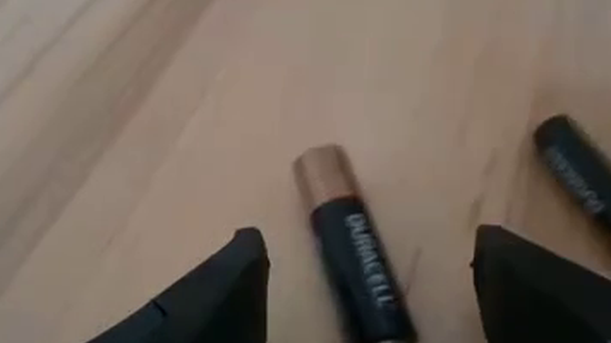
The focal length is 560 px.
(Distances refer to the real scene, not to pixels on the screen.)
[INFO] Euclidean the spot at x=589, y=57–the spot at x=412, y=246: 0.079m
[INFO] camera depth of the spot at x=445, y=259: 0.124m
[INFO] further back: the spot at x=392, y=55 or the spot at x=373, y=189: The spot at x=392, y=55
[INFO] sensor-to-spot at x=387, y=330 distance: 0.105m
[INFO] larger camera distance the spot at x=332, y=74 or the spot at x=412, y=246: The spot at x=332, y=74
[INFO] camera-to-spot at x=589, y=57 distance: 0.154m
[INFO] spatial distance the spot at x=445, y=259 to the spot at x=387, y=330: 0.027m
